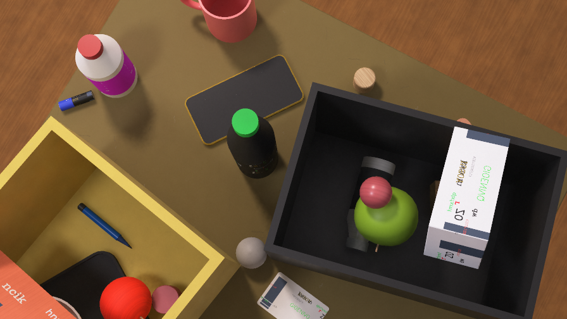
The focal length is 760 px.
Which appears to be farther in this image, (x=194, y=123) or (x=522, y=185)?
(x=194, y=123)

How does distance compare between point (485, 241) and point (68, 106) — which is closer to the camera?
point (485, 241)

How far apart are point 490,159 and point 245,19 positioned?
0.404m

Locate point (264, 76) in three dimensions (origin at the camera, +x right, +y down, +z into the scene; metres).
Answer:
(-0.028, -0.119, 1.096)

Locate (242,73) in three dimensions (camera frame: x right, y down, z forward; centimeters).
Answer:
(-6.0, -12.5, 109.8)

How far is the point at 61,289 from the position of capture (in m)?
1.053

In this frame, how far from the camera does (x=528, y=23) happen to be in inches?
80.65

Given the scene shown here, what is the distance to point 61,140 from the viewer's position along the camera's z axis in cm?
91.5

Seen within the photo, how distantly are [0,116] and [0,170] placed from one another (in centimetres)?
14.9

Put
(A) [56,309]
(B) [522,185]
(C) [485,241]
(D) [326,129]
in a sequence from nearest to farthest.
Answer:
1. (C) [485,241]
2. (A) [56,309]
3. (B) [522,185]
4. (D) [326,129]

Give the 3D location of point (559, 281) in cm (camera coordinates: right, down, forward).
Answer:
(69.8, 31.0, 192.6)

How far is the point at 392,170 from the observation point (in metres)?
1.037

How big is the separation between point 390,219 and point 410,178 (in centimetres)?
14.8

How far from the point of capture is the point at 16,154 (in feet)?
6.635

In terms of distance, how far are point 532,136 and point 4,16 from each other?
1554 mm

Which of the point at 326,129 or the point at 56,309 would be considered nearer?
the point at 56,309

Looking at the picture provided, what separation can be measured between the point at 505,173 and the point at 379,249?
19.8cm

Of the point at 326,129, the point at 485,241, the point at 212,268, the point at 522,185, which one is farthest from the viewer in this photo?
the point at 326,129

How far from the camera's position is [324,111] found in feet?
3.136

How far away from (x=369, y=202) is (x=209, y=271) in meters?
0.214

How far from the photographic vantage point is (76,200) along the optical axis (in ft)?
3.534

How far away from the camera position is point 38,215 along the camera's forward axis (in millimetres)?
1017

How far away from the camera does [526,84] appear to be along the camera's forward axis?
2019 millimetres
